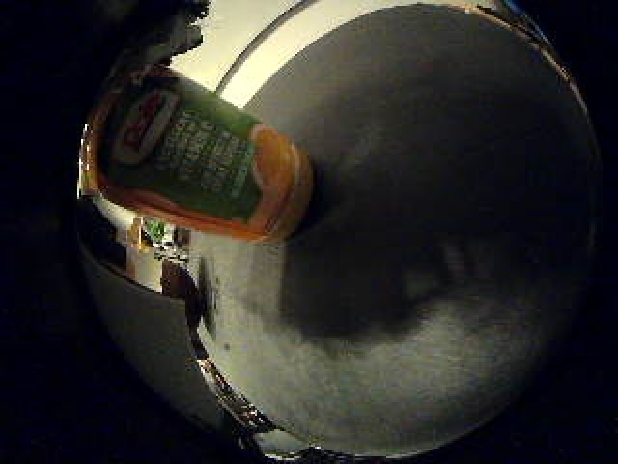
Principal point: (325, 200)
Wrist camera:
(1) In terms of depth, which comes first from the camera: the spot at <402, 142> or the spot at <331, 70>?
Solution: The spot at <402, 142>.
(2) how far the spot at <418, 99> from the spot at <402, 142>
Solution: Around 3.4 centimetres.
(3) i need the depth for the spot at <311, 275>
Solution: Around 7.6 centimetres.
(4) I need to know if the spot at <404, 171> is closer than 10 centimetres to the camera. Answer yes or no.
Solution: Yes.
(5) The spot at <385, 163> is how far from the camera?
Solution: Around 7.4 centimetres.
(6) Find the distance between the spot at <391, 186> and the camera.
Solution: Around 6.8 centimetres.
